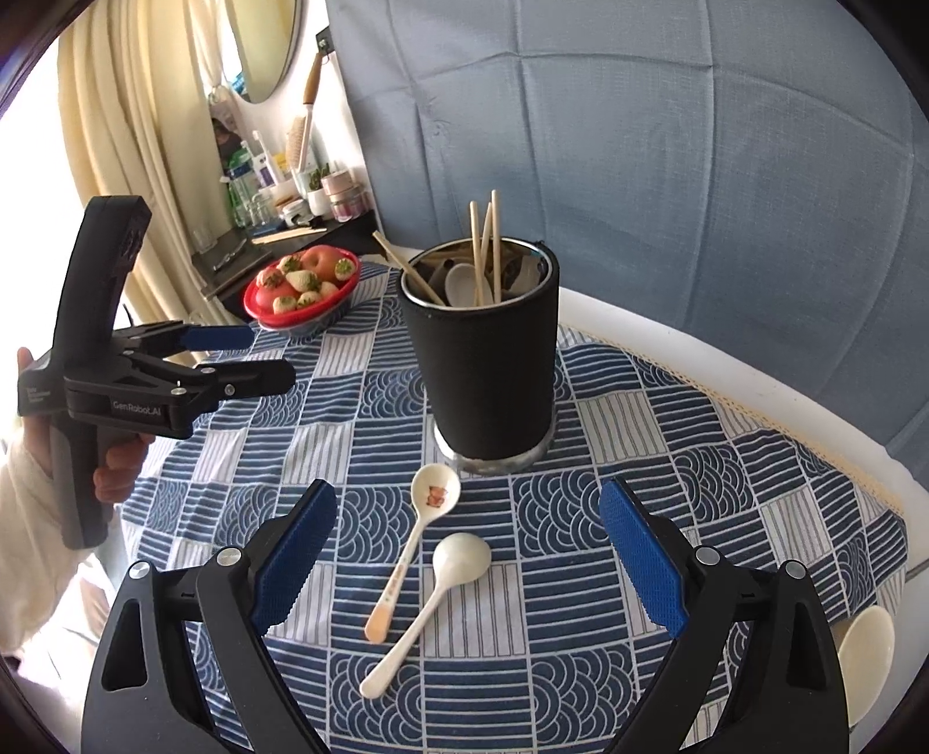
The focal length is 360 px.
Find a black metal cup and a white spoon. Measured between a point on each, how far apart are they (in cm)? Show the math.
Black metal cup: pixel (485, 359), depth ≈ 21.4 cm
White spoon: pixel (436, 485), depth ≈ 29.1 cm
Gap across the image ≈ 10.6 cm
Depth gap = 29.1 - 21.4 = 7.7 cm
Straight-line distance = √(gap across the image² + depth gap²) = √(10.6² + 7.7²) = 13.1 cm
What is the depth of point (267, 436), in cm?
36.2
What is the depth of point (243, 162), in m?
0.752
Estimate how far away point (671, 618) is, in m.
0.060
